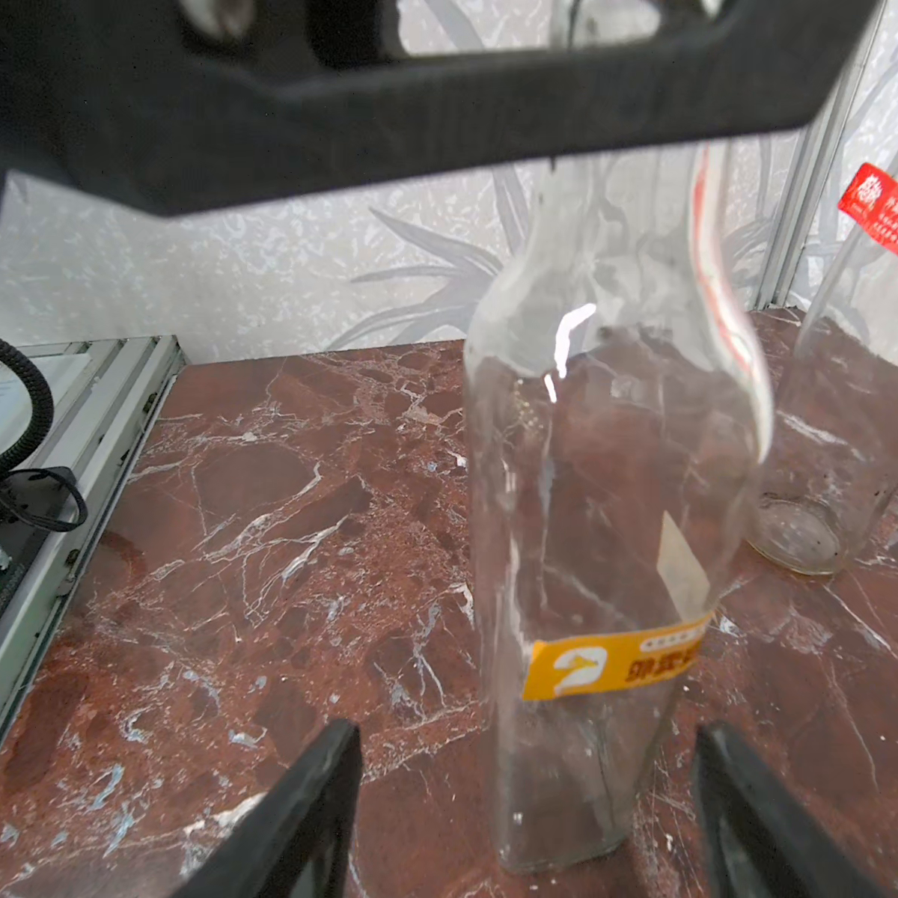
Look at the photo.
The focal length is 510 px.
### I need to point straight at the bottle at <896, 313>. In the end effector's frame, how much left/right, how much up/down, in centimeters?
16.5 centimeters to the right, then 3.9 centimeters up

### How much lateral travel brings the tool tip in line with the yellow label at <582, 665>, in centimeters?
1.1 centimeters to the right

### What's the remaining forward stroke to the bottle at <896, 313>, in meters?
0.166 meters

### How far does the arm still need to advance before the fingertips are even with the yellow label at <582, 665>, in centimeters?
1.4 centimeters

